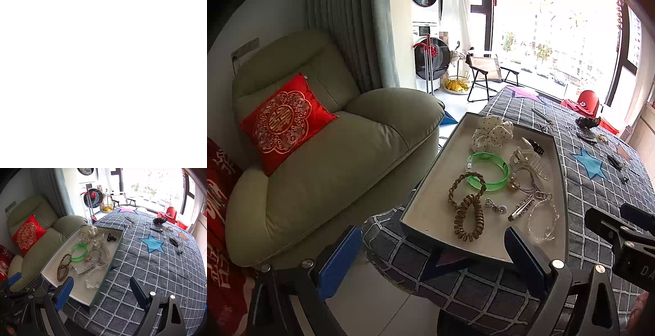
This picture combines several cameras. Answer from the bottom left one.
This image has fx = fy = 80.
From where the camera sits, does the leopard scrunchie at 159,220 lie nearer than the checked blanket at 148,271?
no
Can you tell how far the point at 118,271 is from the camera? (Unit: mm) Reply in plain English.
Its depth is about 231 mm.
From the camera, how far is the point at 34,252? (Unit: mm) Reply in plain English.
I'd say 503 mm.
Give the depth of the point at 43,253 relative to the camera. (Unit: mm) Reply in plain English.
That's 483 mm.
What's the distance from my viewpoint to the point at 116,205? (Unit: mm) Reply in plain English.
It's roughly 1413 mm from the lens.
